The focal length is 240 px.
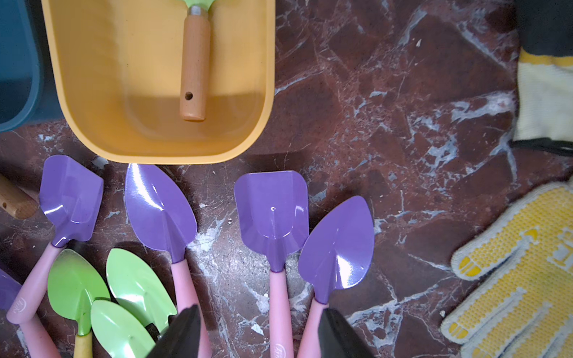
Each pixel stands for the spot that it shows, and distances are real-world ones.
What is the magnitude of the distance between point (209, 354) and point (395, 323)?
0.669ft

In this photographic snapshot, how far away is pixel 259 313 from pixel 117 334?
0.180 m

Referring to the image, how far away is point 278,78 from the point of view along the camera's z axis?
0.753 feet

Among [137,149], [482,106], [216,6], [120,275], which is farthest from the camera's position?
[120,275]

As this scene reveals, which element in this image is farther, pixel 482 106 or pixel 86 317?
pixel 86 317

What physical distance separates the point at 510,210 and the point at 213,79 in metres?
0.299

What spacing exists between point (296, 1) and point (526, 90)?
20.4cm

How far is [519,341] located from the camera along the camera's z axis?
276 mm

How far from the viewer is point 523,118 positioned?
227 mm

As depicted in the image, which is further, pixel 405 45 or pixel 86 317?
pixel 86 317

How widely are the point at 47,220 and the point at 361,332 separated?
1.252 ft

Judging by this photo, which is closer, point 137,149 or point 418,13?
point 137,149

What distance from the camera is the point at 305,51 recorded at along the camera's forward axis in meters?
0.226

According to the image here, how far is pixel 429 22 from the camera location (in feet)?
0.734

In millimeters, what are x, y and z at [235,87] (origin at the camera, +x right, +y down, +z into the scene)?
(-50, -81, 227)

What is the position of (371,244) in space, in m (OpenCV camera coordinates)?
(0.082, 0.061, 0.251)

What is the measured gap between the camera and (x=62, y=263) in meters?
0.244

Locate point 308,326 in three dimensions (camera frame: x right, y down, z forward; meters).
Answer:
(0.021, 0.146, 0.262)

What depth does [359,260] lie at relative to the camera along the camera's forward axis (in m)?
0.258

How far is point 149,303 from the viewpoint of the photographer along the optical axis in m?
0.270

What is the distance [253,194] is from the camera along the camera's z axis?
0.762 ft

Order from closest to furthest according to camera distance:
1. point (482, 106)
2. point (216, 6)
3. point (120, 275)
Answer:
point (216, 6) → point (482, 106) → point (120, 275)

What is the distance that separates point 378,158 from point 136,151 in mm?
218
